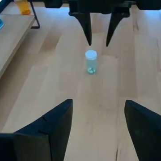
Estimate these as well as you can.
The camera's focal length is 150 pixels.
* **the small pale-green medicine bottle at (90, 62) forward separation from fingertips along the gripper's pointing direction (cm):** 24
